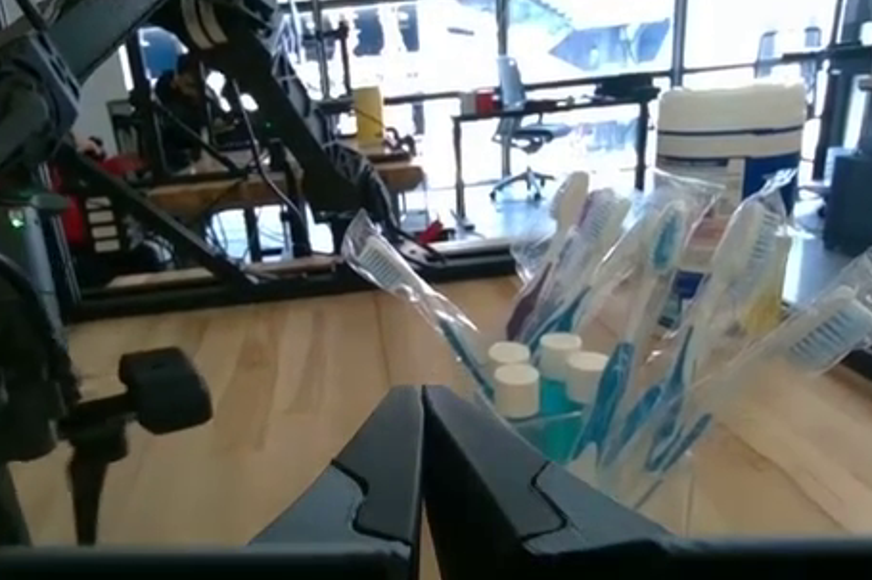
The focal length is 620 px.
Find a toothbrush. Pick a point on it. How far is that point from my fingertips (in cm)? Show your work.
Where the fingertips would meet: at (432, 414), depth ≈ 10.9 cm
Toothbrush: at (662, 245), depth ≈ 26.7 cm
Ahead = object depth - fingertip depth = 26.7 - 10.9 = 15.8 cm
Right of the fingertips ≈ 11.5 cm
Down from the fingertips ≈ -4.6 cm
Straight-line distance = √(ahead² + right² + down²) = √(15.8² + 11.5² + (-4.6)²) = 20.1 cm
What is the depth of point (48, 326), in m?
0.288
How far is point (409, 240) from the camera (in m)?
0.815
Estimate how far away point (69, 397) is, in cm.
30.3
